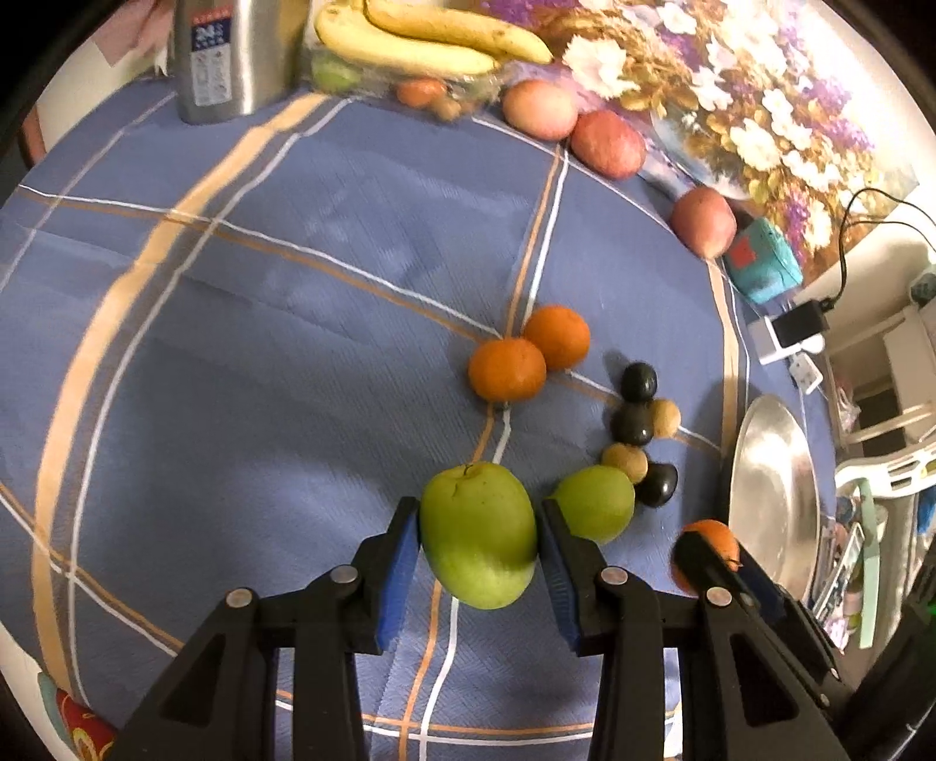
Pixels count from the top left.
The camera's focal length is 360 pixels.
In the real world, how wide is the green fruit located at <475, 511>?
3.5 centimeters
